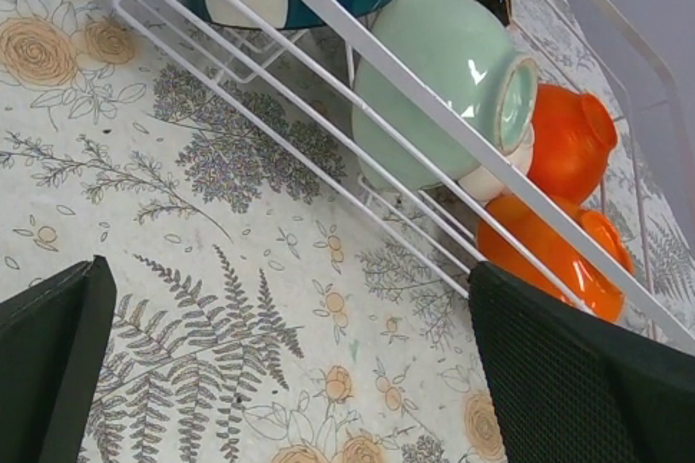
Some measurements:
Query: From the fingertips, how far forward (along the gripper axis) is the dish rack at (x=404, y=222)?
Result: 165 mm
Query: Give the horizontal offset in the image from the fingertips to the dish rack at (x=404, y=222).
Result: 74 mm right
